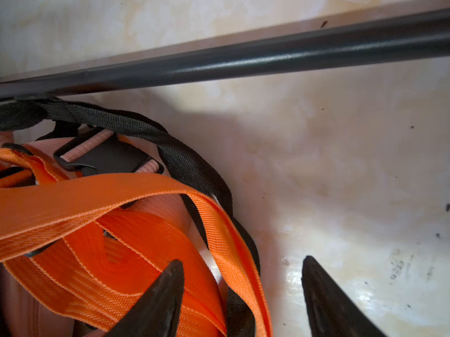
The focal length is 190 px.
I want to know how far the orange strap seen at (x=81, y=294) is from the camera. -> Approx. 12.7 centimeters.
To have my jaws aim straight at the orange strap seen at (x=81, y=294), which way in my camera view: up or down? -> Down.
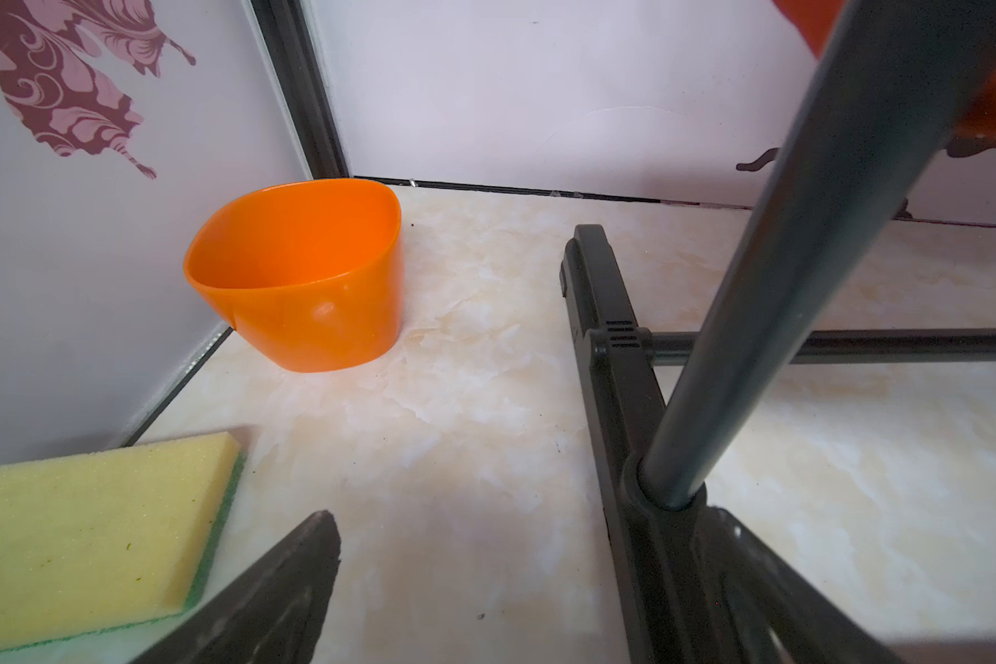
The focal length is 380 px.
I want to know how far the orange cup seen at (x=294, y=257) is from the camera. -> Approx. 27.3 centimeters.
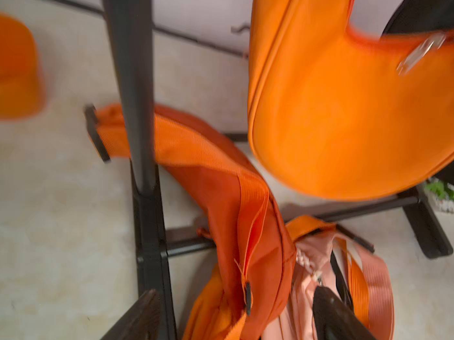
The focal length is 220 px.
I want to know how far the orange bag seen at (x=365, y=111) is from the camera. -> Approx. 19.0 centimeters.
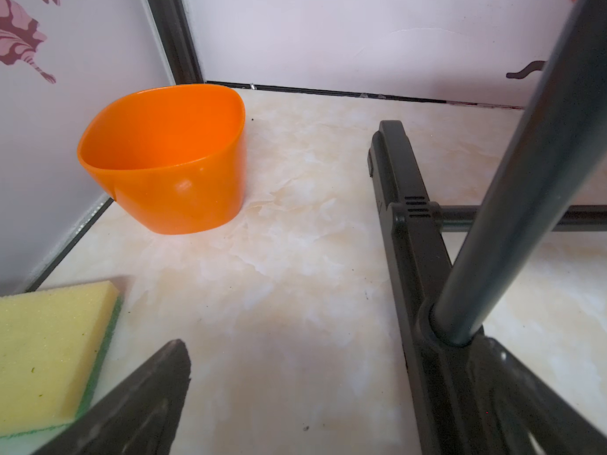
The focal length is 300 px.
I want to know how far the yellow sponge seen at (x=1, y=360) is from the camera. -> Approx. 15.6 centimeters.
